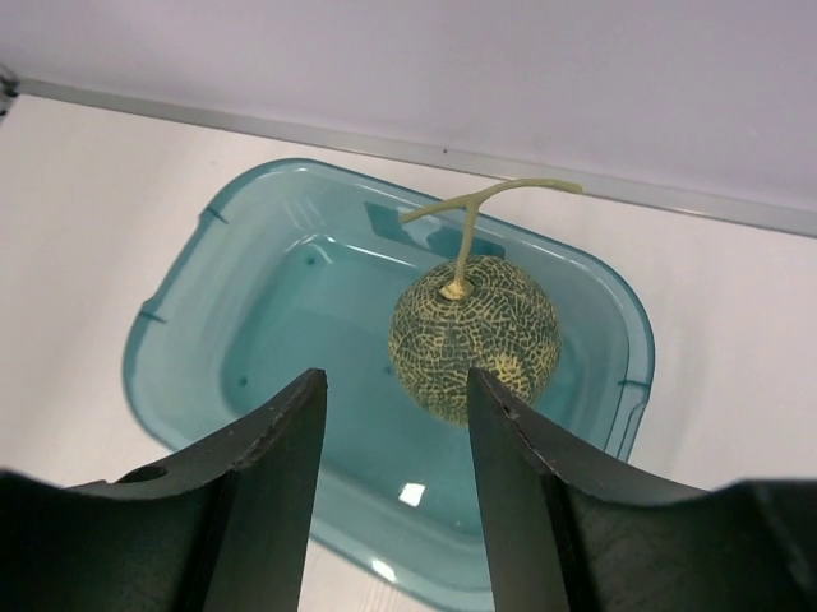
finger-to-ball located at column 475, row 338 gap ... 14.3 cm
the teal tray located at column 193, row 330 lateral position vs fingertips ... 17.9 cm left
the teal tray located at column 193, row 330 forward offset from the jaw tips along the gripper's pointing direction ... 18.0 cm
